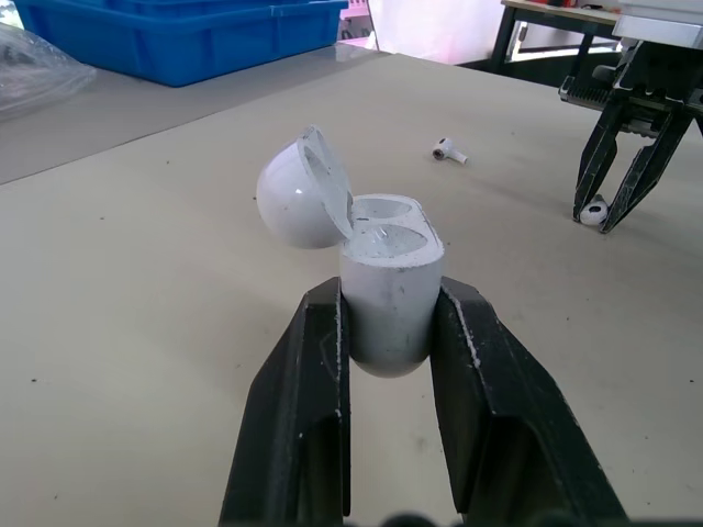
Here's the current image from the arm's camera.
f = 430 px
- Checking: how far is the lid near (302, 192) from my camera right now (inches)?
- 2.8 inches from the camera.
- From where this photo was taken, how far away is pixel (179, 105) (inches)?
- Around 14.7 inches.
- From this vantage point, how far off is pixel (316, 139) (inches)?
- The camera is 3.3 inches from pixel (316, 139).
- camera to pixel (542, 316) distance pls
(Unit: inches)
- Pixel (542, 316) sits about 7.5 inches away.
